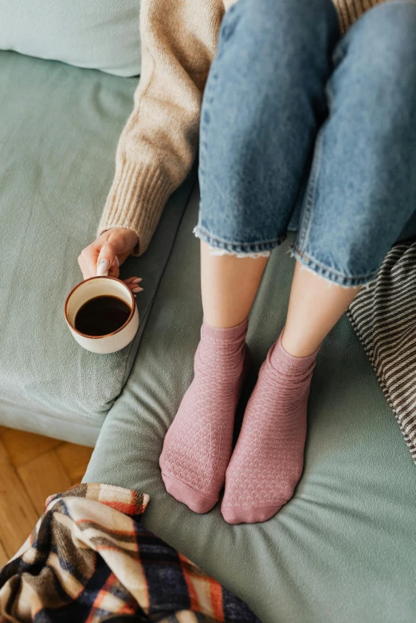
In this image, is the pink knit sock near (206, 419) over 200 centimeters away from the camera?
no
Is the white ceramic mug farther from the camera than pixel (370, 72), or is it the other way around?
the white ceramic mug
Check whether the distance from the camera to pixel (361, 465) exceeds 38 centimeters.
yes
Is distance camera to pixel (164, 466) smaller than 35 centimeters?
no
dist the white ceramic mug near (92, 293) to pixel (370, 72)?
41.7 centimeters
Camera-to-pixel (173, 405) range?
88.6 centimeters
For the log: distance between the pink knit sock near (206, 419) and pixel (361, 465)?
19.1 centimeters
